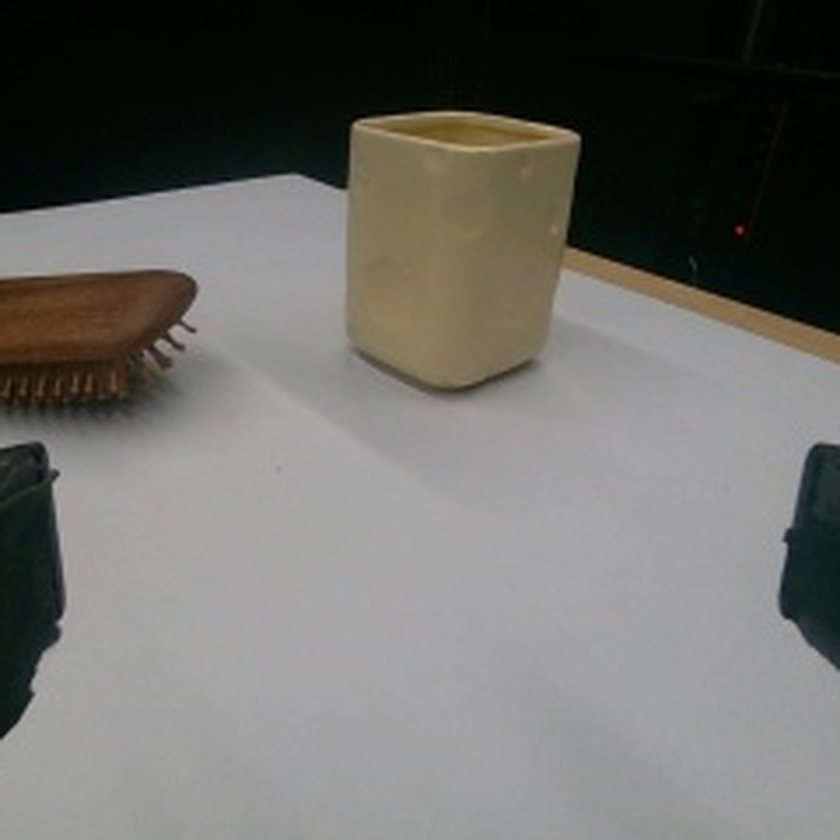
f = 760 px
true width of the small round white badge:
no small round white badge visible
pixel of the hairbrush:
(33,330)
